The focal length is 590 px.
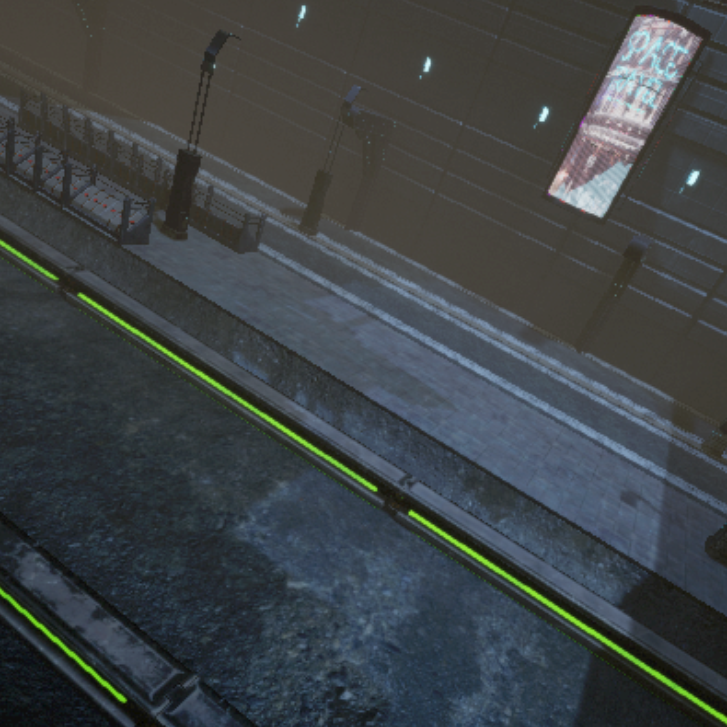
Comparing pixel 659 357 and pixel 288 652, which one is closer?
pixel 288 652

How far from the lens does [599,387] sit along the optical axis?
21789 millimetres

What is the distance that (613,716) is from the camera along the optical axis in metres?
9.16

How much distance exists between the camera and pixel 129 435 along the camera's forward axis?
11.3 metres

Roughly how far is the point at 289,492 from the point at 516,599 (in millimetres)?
4927

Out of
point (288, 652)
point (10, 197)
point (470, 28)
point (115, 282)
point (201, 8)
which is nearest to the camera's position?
point (288, 652)

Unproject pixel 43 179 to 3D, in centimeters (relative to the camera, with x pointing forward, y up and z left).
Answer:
(1811, 513, 928)

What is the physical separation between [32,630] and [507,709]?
6922mm

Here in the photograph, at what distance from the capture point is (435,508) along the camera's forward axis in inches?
453

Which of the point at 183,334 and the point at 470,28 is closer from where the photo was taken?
the point at 183,334

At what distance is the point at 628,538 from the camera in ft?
41.1

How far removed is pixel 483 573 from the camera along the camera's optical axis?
11.2 meters

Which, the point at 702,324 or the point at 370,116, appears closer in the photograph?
the point at 702,324

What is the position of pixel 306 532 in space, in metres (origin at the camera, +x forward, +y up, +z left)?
(10.61, -3.21, 1.06)

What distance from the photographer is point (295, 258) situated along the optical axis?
21.9 m

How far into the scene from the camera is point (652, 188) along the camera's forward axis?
77.9ft

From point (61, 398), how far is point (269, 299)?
708 centimetres

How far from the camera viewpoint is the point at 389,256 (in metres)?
27.6

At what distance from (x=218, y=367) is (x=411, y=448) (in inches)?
188

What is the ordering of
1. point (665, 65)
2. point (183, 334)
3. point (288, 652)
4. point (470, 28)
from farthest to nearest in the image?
point (470, 28) → point (665, 65) → point (183, 334) → point (288, 652)

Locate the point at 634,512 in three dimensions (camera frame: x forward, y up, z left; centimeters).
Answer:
(1375, -365, -651)

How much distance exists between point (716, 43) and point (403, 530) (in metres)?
20.8

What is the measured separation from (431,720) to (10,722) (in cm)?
540
